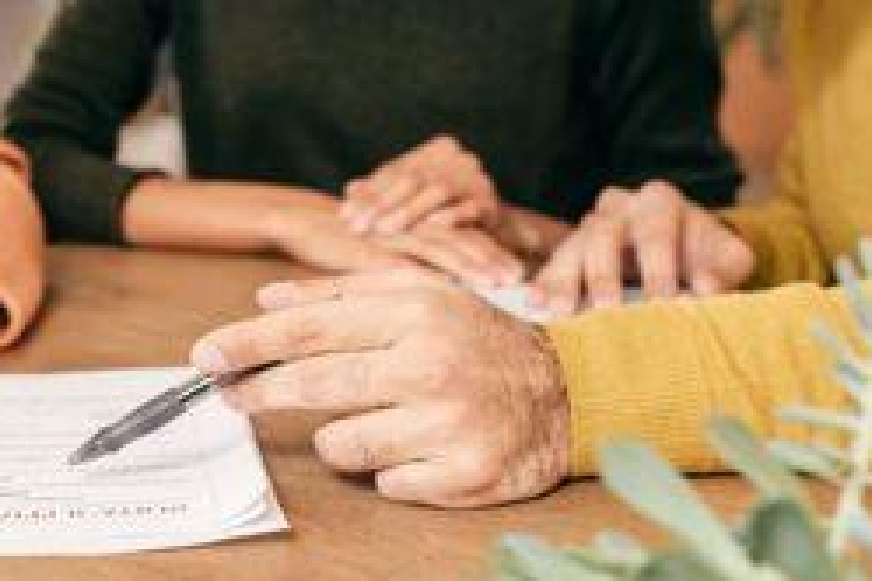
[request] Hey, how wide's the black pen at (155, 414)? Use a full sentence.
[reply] To grasp the black pen at (155, 414), the gripper must open about 0.5 inches.
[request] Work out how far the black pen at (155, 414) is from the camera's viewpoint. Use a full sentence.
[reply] In this image, the depth of the black pen at (155, 414) is roughly 45.6 inches.
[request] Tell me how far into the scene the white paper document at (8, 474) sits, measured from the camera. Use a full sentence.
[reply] The distance from the camera to the white paper document at (8, 474) is 44.9 inches.
